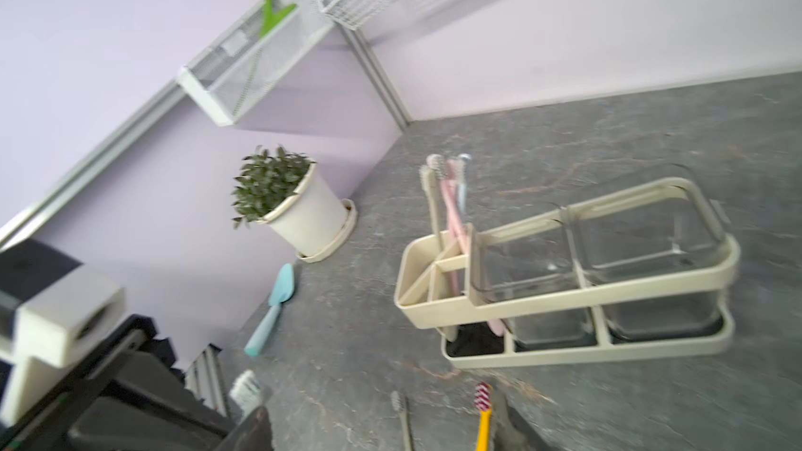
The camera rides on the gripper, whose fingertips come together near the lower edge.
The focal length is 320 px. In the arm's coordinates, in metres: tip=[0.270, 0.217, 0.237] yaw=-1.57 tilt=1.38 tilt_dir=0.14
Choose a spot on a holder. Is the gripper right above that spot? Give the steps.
Holder: pixel (564, 305)
Going straight down, the gripper lands: below the image
Error right in the image ≈ 0.062 m
Error up in the image ≈ 0.111 m
Image right, in the arm's axes = (cos(yaw), sin(yaw)) = (cos(-1.57), sin(-1.57)) = (0.001, -1.000)
Image up, in the arm's axes = (-sin(yaw), cos(yaw)) = (1.000, 0.001)
Move = error right · image right + error up · image up = 0.062 · (0.001, -1.000) + 0.111 · (1.000, 0.001) = (0.111, -0.062) m
New position = tip + move = (0.270, 0.217) + (0.111, -0.062) = (0.381, 0.155) m
Length of the move = √(0.111² + (-0.062)²) = 0.127 m
Lined up (within 0.02 m)? 0.127 ≥ 0.02, so no
